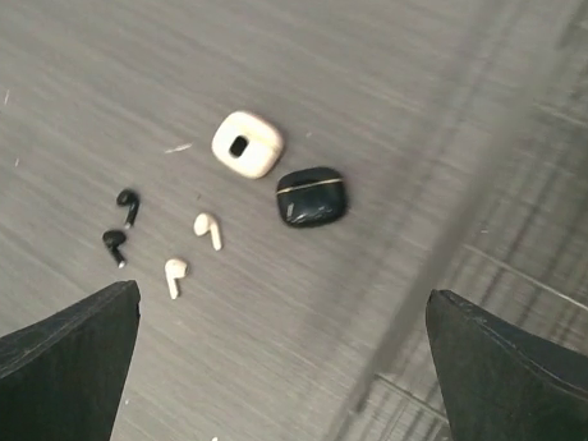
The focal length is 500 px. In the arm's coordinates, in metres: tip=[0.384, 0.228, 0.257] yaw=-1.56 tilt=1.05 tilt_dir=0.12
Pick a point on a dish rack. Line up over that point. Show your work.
Dish rack: at (561, 253)
Where the gripper would land: (347, 313)
Error right in the image ≈ 0.154 m
Error up in the image ≈ 0.042 m
Image right, in the arm's axes = (cos(yaw), sin(yaw)) = (cos(-1.56), sin(-1.56)) = (0.011, -1.000)
Image up, in the arm's axes = (-sin(yaw), cos(yaw)) = (1.000, 0.011)
Move = error right × image right + error up × image up = 0.154 × (0.011, -1.000) + 0.042 × (1.000, 0.011) = (0.044, -0.154) m
New position = tip + move = (0.384, 0.228) + (0.044, -0.154) = (0.428, 0.074) m
Distance to move = √(0.044² + (-0.154)²) = 0.160 m
Lined up to begin with (within 0.02 m)? 0.160 ≥ 0.02, so no
